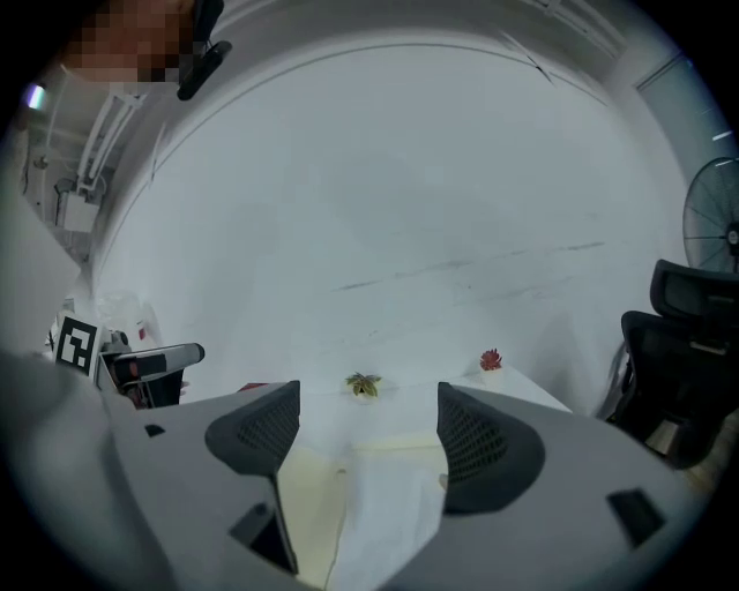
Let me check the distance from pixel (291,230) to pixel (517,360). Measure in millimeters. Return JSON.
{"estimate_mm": 756}

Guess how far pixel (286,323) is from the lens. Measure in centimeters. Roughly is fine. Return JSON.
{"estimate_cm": 47}

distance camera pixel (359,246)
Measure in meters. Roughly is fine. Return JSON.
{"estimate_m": 0.44}

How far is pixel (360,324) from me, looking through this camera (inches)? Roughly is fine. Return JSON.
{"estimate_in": 18}

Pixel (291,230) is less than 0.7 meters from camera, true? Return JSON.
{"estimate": true}

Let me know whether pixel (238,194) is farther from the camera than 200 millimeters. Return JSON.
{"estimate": true}

